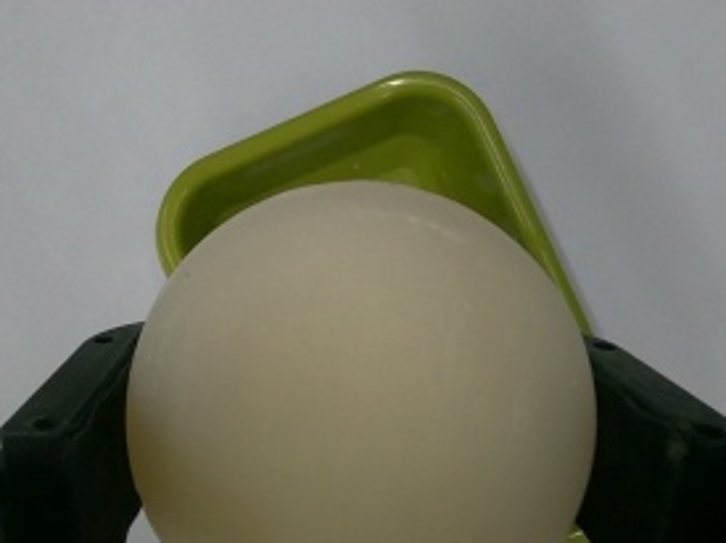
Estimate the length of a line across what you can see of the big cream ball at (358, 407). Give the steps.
Real size ≈ 6.2 cm
Edge pixels: (128, 407), (592, 407)
Size in the image = 592 − 128 = 464 px
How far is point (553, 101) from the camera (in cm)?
17.6
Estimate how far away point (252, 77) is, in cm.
18.4
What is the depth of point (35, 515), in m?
0.07
